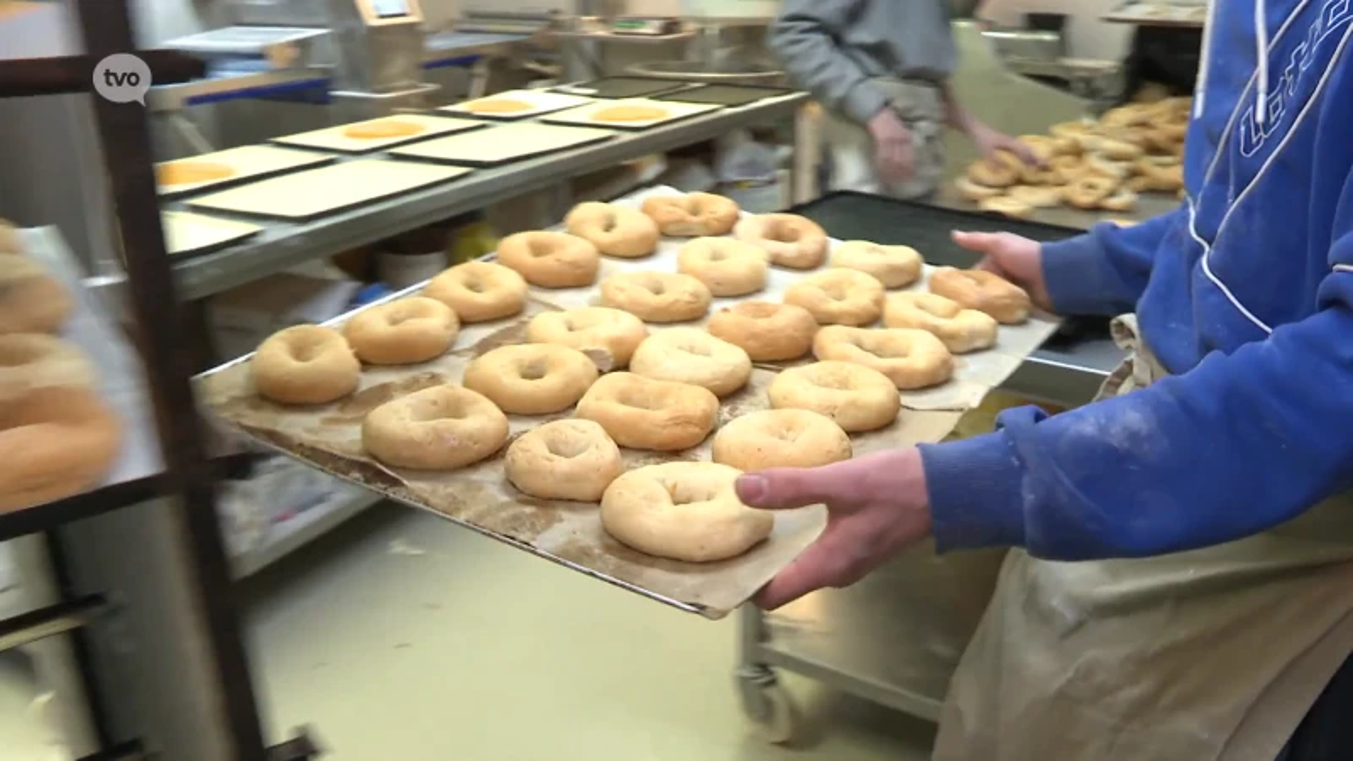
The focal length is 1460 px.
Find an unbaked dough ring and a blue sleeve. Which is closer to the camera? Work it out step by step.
Unbaked dough ring: pixel (684, 513), depth ≈ 94.6 cm
Blue sleeve: pixel (1106, 266), depth ≈ 118.9 cm
Compare the depths: 94.6 < 118.9
Closer: unbaked dough ring
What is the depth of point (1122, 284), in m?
1.182
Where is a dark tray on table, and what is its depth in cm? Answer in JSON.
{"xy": [936, 235], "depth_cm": 148.4}
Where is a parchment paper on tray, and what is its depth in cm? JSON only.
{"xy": [584, 520], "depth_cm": 98.6}
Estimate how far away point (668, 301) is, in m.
1.244
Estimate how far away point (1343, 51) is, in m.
0.790
